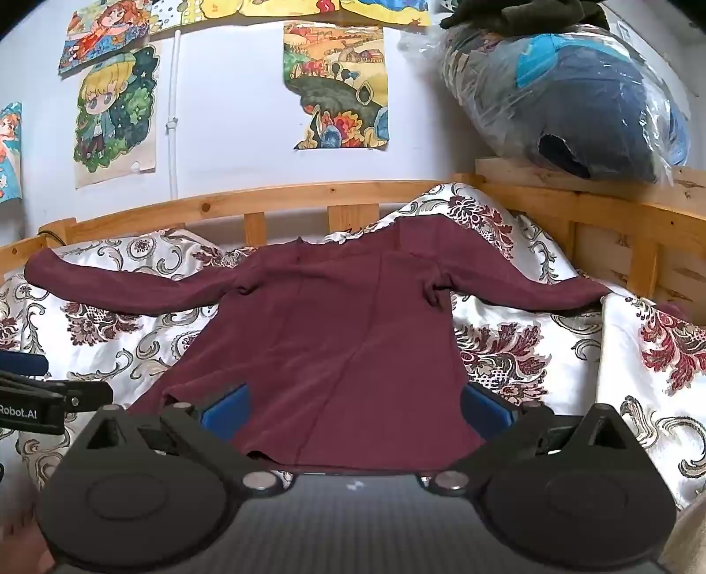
Prompt: Say the depth of point 172,380. Tell me briefly.
Response: 31.7 centimetres, roughly.

Prompt: What depth would a depth sensor at the camera report for point 277,543? Tell me briefly.
Response: Estimated at 3.9 centimetres.

Prompt: Give me the depth of the bedspread seen at 550,353. Tell me briefly.
Response: Roughly 30.0 centimetres from the viewpoint.

